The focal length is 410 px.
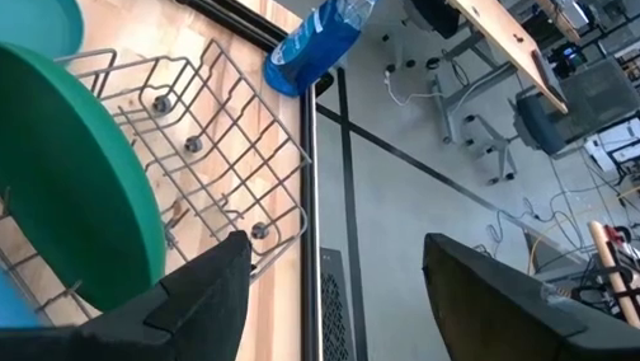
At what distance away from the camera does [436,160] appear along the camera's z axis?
296.2 centimetres

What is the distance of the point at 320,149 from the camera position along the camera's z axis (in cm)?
214.8

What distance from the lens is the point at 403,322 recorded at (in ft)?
6.595

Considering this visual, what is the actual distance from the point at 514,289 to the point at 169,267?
0.521m

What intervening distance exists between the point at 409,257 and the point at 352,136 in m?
0.745

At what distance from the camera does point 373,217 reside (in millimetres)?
2200

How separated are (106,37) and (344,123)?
6.070 ft

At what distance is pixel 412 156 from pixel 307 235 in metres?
2.154

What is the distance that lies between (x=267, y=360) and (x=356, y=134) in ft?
6.398

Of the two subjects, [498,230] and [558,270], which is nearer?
[558,270]

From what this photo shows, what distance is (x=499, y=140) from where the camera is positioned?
11.574 ft

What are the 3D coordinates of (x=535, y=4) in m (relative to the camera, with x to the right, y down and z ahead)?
(1.695, -1.391, 3.275)

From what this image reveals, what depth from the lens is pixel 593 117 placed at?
10.276 feet

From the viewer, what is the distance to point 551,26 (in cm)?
338.3

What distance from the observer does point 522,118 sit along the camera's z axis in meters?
3.274

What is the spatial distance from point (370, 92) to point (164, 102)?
7.363 feet

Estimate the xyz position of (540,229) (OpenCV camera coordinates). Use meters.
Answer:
(1.945, 0.431, 3.725)

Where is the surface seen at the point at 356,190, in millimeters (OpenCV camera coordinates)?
(188, 49, 2199)

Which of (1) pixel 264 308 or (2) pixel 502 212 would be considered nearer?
(1) pixel 264 308

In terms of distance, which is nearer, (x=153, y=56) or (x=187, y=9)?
(x=153, y=56)

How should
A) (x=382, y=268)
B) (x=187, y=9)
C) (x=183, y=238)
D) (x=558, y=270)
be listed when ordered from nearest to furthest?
(x=183, y=238)
(x=187, y=9)
(x=382, y=268)
(x=558, y=270)

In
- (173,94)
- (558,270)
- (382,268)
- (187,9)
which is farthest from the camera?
(558,270)

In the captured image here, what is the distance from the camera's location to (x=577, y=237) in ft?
13.944
